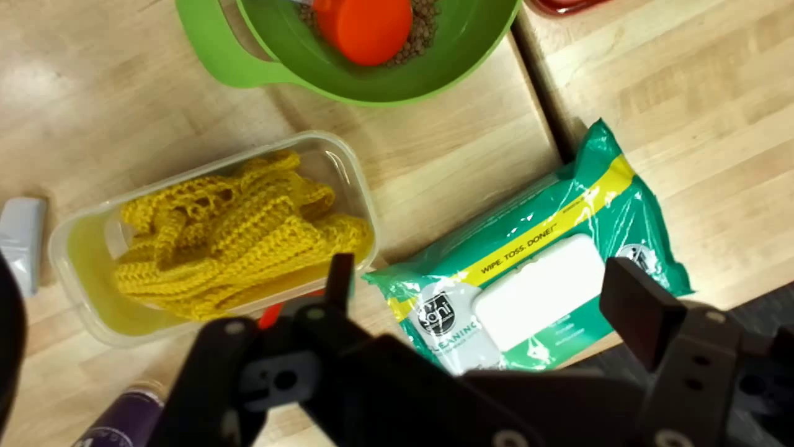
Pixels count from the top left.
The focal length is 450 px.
Camera distance of the packet?
35.9 centimetres.
To grasp the yellow cloth, what opening width is needed?
9.7 centimetres.
What depth does the camera see the yellow cloth at?
29.9 centimetres.
